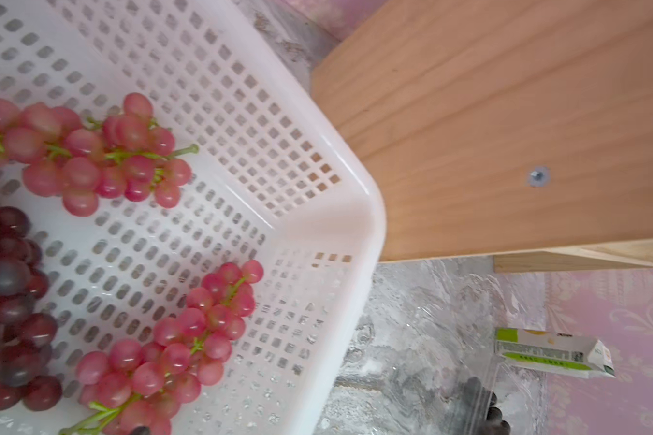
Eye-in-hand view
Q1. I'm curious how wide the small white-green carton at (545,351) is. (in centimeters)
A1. Around 5.4 centimeters

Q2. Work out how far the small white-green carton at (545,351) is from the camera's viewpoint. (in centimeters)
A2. Around 48.2 centimeters

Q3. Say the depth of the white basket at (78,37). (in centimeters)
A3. Around 22.0 centimeters

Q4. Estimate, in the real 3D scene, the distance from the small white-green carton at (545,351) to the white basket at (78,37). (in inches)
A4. Around 24.8 inches

